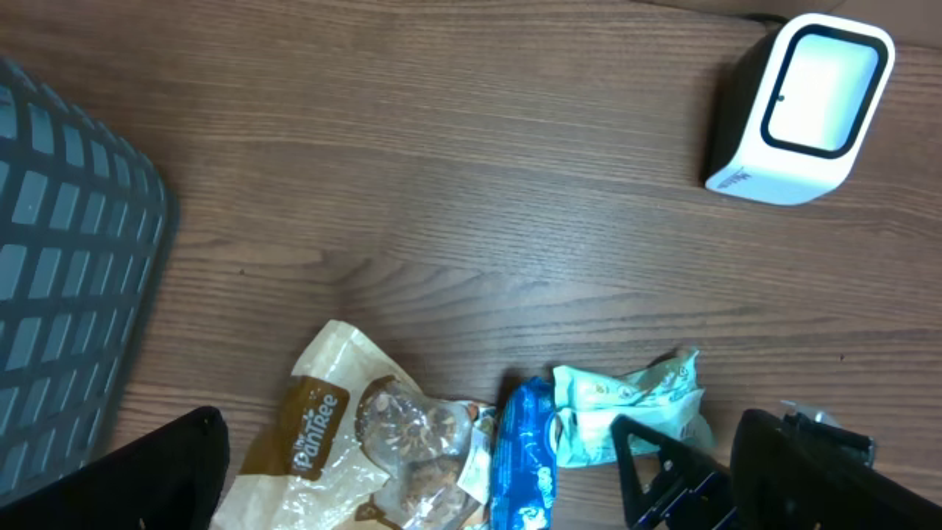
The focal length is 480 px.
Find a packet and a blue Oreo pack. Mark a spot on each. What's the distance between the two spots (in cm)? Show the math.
Packet: at (655, 395), depth ≈ 35.8 cm
Blue Oreo pack: at (524, 455), depth ≈ 34.9 cm
Offset in the image plane ≈ 10.8 cm
Depth offset = 35.8 - 34.9 = 0.9 cm
Distance = √(offset in the image plane² + depth offset²) = √(10.8² + 0.9²) = 10.8 cm
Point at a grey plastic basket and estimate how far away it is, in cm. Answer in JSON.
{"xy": [86, 199], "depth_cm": 26.8}
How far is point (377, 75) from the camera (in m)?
0.404
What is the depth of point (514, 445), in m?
0.350
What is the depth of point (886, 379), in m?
0.412
